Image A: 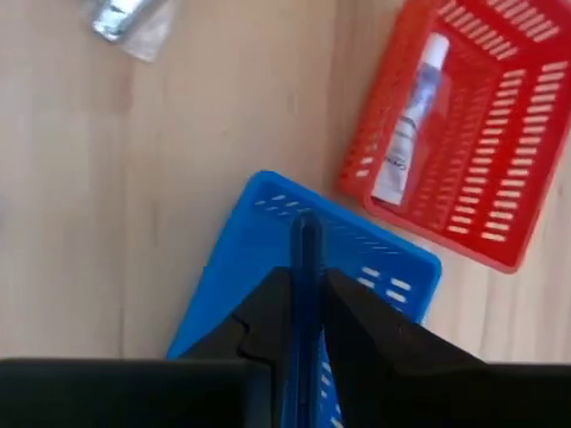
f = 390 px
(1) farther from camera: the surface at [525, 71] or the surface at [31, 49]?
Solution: the surface at [525, 71]
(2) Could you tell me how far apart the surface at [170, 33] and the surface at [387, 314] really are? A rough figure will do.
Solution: 7 in
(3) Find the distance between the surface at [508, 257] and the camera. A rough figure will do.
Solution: 9 in
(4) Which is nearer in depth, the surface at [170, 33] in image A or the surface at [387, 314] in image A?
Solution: the surface at [387, 314] in image A
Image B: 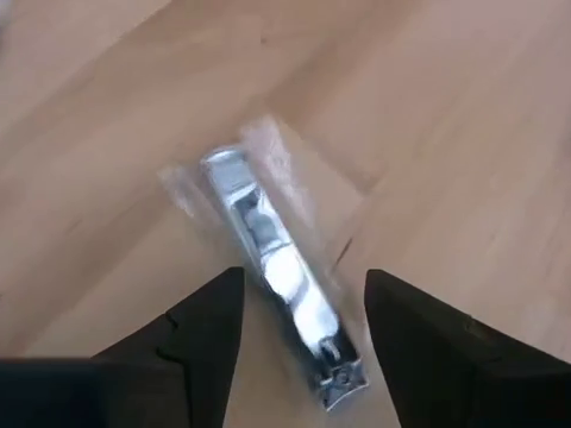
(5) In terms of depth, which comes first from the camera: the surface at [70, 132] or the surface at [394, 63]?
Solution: the surface at [70, 132]
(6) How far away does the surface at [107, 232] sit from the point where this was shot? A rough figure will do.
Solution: 4 in
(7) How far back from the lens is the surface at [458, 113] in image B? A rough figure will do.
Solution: 6 in
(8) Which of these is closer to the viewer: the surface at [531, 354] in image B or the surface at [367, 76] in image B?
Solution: the surface at [531, 354] in image B
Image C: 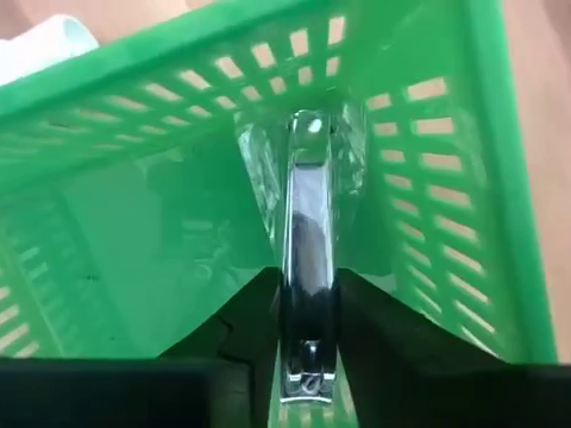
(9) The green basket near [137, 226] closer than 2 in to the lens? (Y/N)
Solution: N
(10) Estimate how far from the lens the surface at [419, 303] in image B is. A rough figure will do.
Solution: 3 in
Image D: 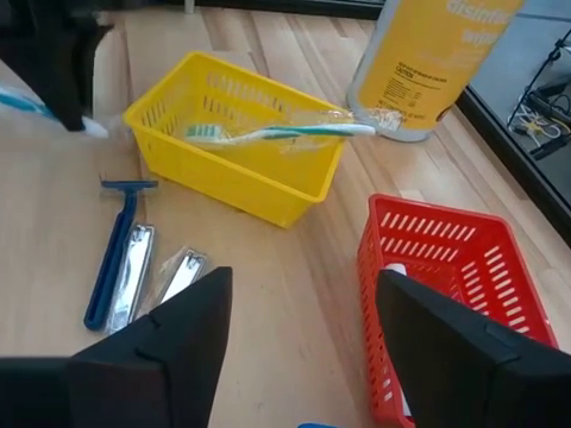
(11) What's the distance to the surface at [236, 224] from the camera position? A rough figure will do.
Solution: 12 in
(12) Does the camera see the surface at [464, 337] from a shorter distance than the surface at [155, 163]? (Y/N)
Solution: Y
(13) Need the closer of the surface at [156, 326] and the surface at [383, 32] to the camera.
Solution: the surface at [156, 326]
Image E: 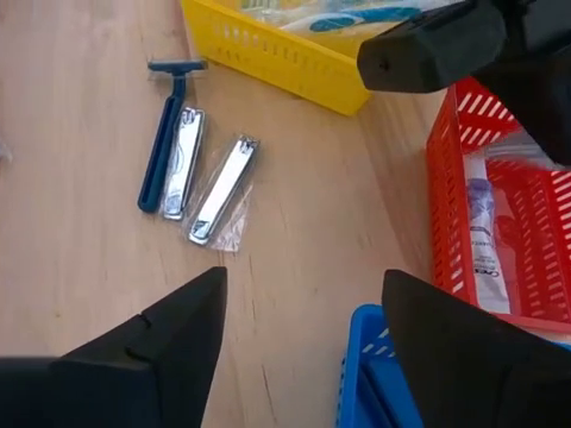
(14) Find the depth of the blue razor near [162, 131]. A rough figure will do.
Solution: 10 in
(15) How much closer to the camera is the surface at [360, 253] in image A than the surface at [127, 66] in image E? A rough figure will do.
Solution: 2 in
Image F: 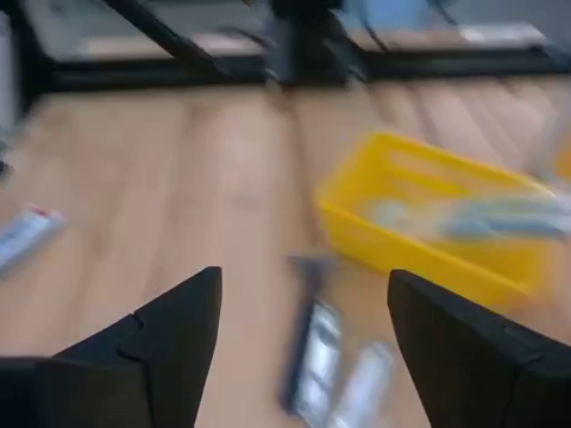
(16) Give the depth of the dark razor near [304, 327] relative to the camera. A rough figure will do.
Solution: 11 in
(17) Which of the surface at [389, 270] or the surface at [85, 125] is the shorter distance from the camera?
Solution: the surface at [389, 270]
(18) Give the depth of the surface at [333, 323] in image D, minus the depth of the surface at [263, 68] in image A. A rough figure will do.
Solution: 2 in
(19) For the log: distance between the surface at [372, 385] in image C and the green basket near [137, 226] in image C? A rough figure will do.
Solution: 3 in
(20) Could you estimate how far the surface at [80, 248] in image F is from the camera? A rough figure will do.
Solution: 13 in
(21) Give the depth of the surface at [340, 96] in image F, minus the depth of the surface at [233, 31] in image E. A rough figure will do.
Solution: 10 in
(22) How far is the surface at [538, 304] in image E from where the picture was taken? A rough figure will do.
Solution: 9 in
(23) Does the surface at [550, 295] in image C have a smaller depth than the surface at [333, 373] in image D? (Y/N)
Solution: Y
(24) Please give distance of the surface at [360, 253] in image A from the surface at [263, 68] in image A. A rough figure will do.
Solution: 5 in
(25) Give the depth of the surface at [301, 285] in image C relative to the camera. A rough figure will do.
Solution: 4 in
